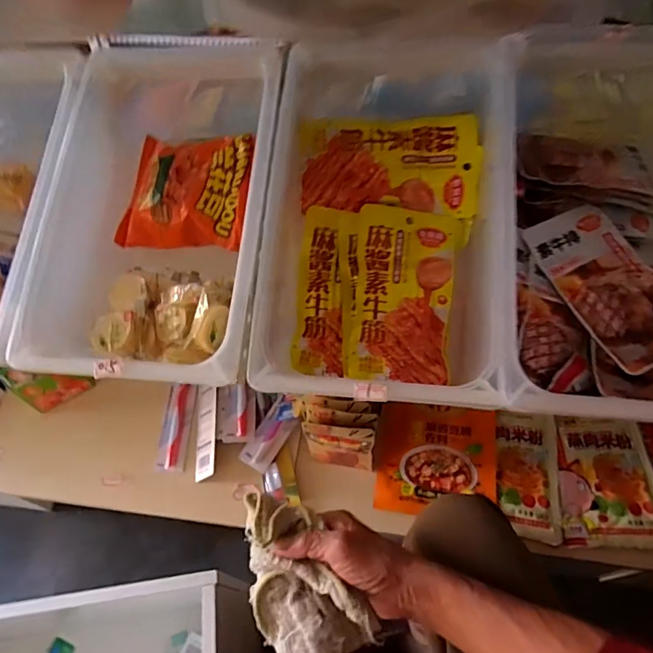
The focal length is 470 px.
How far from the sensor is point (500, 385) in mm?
332

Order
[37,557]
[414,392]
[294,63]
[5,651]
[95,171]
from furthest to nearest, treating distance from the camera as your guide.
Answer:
[37,557]
[5,651]
[95,171]
[294,63]
[414,392]

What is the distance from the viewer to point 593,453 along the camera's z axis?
1.922 ft

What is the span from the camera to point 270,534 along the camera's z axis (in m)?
0.377

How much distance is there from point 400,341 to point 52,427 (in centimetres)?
54.0

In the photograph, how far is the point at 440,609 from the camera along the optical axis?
349mm

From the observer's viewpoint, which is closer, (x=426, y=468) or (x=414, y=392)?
(x=414, y=392)

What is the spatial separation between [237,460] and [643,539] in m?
0.484

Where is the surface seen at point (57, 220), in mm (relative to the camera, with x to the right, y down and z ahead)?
(-245, -96, 425)

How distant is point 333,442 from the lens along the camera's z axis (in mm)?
525

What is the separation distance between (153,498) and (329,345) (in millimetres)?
352

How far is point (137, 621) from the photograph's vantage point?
2.563 ft

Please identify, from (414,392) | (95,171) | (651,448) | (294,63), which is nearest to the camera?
(414,392)

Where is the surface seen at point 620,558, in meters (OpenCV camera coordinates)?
(0.331, 0.261, 0.526)

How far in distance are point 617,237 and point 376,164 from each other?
0.231 m

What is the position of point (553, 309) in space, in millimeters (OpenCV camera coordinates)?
(196, -15, 402)

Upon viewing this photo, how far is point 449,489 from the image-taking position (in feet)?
1.882

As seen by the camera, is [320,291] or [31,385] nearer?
[320,291]

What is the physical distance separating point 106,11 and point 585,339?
406mm

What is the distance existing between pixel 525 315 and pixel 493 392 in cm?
9.2

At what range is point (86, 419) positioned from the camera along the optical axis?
0.695m

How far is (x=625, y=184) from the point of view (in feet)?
1.424

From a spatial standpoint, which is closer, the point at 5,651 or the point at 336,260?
the point at 336,260
